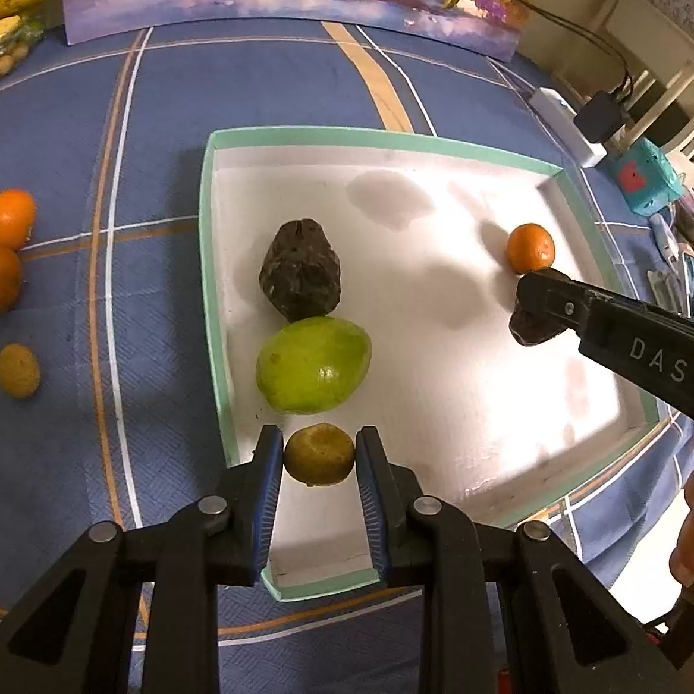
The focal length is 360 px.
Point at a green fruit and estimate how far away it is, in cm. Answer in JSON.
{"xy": [313, 365], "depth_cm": 13.6}
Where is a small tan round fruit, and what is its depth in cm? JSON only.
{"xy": [320, 454], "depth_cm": 11.0}
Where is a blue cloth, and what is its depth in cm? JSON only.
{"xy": [42, 128], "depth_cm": 18.6}
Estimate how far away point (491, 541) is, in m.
0.068
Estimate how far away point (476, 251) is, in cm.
21.5
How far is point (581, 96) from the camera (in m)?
0.403
